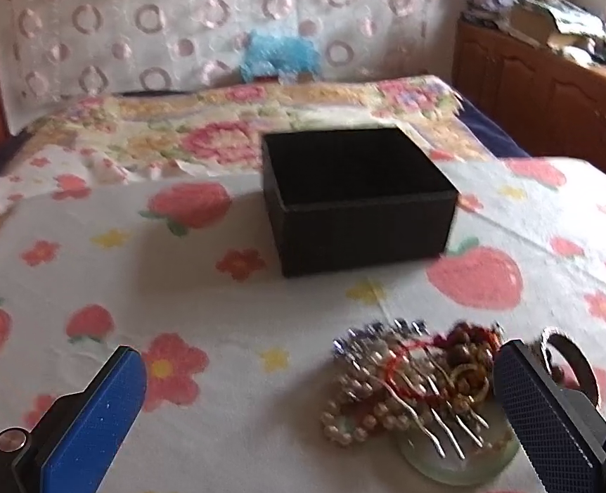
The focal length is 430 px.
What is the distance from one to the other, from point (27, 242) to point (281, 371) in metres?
0.257

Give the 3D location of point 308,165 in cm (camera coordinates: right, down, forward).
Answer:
(0.5, -7.2, 38.1)

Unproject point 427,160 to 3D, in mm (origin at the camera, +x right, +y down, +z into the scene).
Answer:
(98, -67, 328)

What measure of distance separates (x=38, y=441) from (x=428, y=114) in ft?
4.654

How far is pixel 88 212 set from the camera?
1.193 ft

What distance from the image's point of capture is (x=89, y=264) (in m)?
0.308

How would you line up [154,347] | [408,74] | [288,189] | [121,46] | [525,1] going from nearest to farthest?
[154,347] < [288,189] < [525,1] < [121,46] < [408,74]

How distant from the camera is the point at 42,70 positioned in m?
1.772

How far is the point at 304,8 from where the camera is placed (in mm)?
1910

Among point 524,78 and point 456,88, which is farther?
point 456,88

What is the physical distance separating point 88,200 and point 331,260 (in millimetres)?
249

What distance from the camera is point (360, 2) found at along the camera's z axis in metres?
1.897

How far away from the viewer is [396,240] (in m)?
0.299

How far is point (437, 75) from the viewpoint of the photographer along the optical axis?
2.201m

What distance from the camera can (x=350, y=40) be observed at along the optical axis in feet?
6.601

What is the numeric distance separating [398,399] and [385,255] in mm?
126

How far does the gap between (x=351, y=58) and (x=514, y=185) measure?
1883 millimetres

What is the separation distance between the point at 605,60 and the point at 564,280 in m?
1.726

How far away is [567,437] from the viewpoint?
66 millimetres

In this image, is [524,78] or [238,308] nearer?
[238,308]

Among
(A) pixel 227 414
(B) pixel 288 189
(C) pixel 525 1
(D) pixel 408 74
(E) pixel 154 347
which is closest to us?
(A) pixel 227 414

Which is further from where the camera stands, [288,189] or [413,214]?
[288,189]

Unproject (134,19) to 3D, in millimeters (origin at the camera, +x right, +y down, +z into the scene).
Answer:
(-818, -1071, 1750)
